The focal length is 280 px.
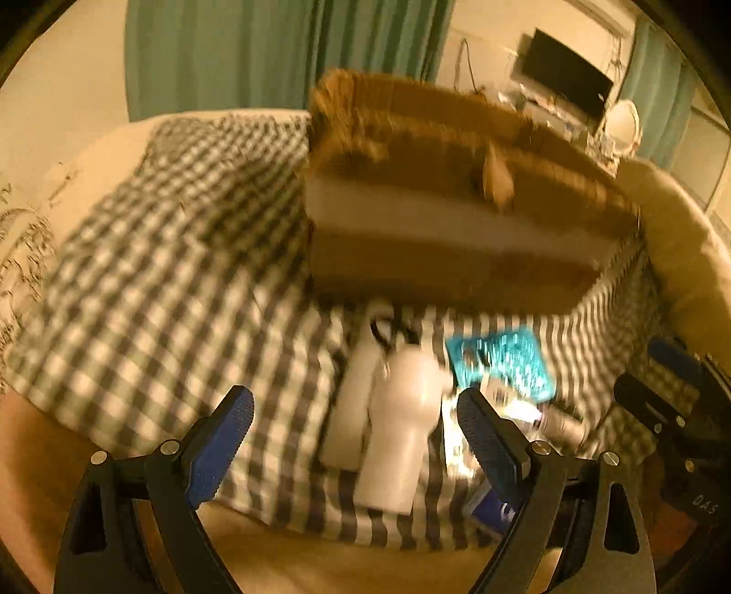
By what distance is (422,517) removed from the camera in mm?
136

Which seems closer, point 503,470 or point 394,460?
point 503,470

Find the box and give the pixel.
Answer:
(457,192)

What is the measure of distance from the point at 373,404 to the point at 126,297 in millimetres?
153

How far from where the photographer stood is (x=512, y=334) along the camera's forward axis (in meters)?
0.223

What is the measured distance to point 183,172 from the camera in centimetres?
21.2

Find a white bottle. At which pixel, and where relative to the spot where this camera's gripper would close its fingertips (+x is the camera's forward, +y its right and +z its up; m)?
[402,425], offset (0.013, 0.026, -0.027)

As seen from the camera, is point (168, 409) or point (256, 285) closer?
point (168, 409)

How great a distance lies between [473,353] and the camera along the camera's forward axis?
20.7 centimetres

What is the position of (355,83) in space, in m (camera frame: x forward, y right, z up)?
(0.242, 0.000, 0.260)

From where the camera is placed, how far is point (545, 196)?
122mm

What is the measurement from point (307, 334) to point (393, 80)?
0.965ft

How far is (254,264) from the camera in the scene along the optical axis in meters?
0.183

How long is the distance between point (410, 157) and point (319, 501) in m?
0.184

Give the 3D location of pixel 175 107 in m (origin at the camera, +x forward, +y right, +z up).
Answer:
(0.639, -0.634, 0.725)

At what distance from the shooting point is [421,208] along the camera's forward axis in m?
0.139

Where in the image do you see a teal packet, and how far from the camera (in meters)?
(498, 361), 0.204 meters

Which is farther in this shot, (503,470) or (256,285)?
(256,285)

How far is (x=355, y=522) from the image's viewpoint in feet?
0.419

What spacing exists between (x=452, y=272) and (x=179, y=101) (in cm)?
110.2
